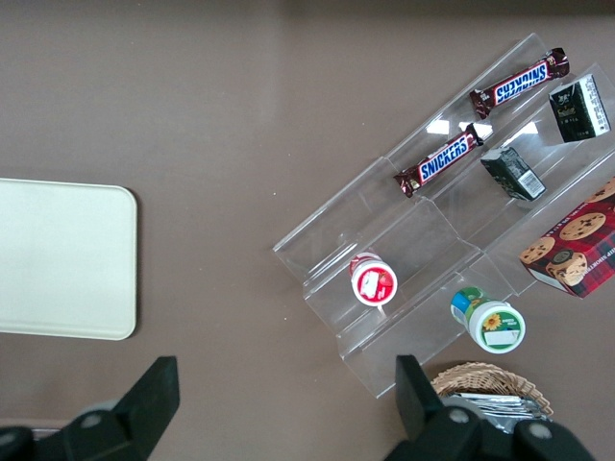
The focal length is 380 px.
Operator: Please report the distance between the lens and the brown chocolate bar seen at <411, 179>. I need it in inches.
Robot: About 20.8 inches from the camera.
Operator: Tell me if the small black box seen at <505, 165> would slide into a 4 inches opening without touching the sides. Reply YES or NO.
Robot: YES
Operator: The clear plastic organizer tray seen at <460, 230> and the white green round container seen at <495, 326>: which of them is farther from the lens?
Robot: The farther one is the clear plastic organizer tray.
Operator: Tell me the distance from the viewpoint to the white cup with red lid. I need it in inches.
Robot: Depth: 16.2 inches.
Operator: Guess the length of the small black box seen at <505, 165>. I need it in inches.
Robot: close to 3.3 inches
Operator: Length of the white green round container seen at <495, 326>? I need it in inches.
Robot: I'd say 3.2 inches.
